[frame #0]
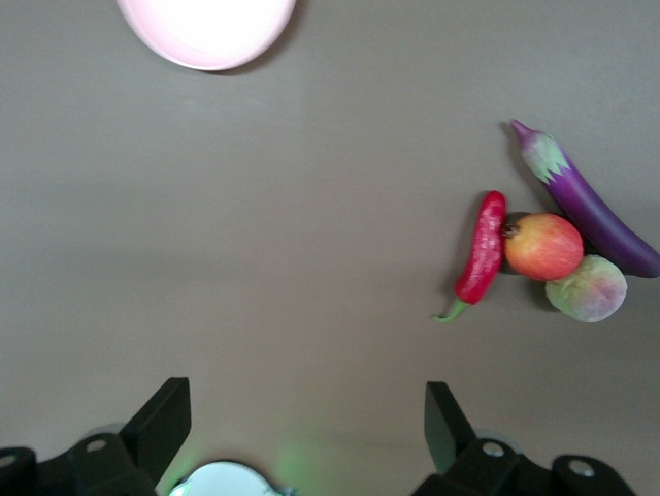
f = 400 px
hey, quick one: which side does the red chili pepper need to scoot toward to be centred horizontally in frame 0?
left
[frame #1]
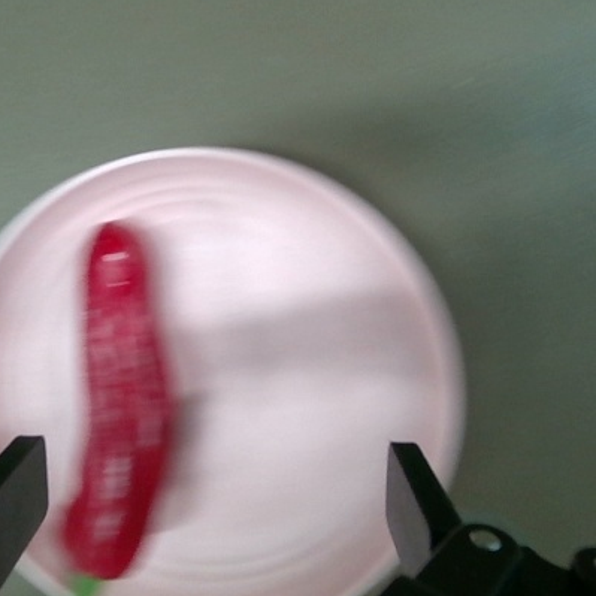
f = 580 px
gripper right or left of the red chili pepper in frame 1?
right
